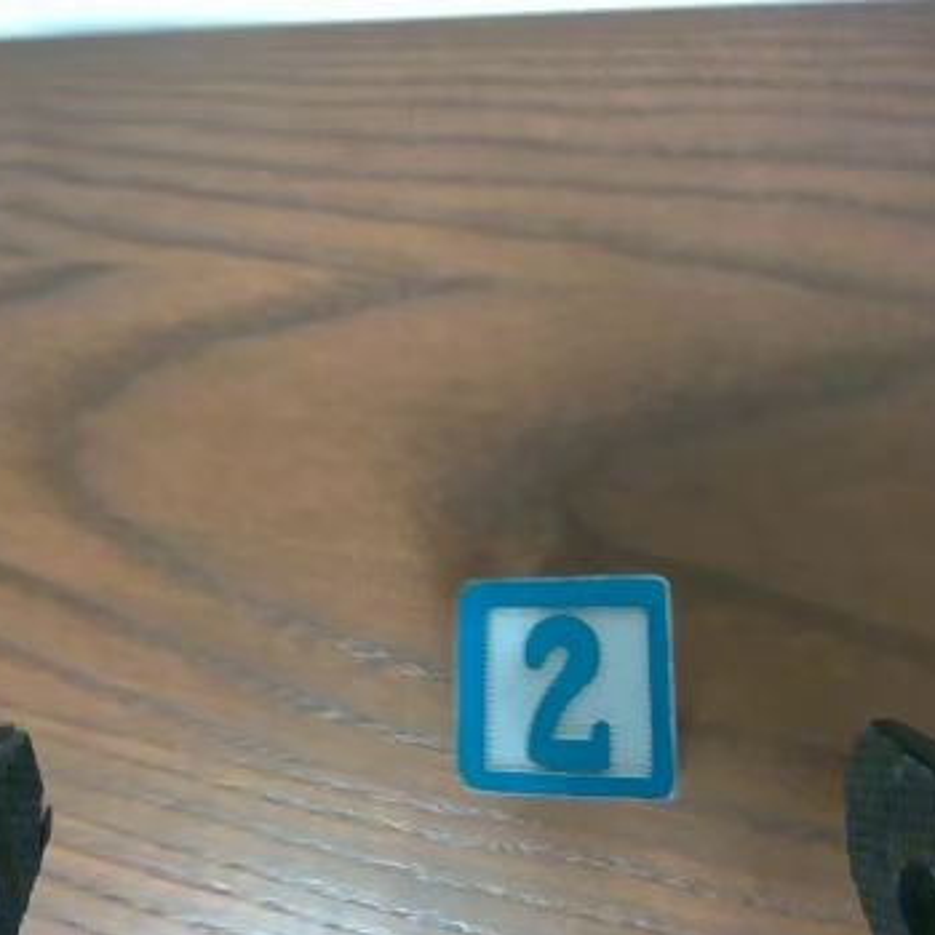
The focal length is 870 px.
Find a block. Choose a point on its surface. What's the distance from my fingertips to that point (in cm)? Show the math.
Where the fingertips would meet: pixel (428, 795), depth ≈ 9.5 cm
Block: pixel (565, 655), depth ≈ 12.0 cm
Forward = object depth − fingertip depth = 12.0 − 9.5 = 2.5 cm
Right of the fingertips ≈ 1.9 cm
Down from the fingertips ≈ -1.0 cm
Total distance = √(forward² + right² + down²) = √(2.5² + 1.9² + (-1.0)²) = 3.3 cm
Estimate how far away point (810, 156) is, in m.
0.163
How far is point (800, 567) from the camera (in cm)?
14.4
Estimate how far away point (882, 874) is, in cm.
8.3
